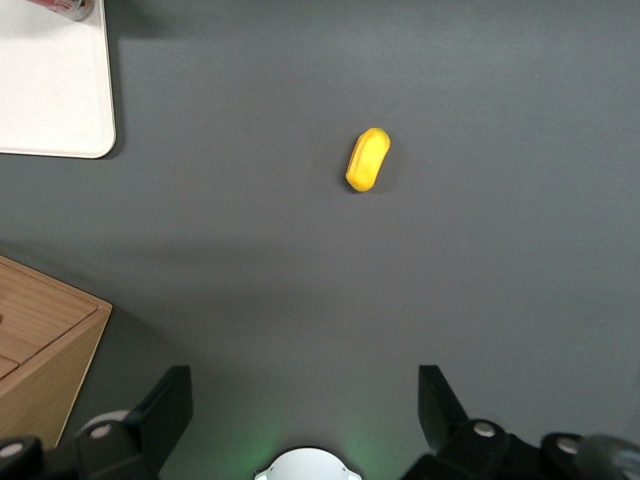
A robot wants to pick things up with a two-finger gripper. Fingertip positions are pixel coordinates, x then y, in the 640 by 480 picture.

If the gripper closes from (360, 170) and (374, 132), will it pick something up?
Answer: No

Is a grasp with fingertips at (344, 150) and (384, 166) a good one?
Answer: Yes

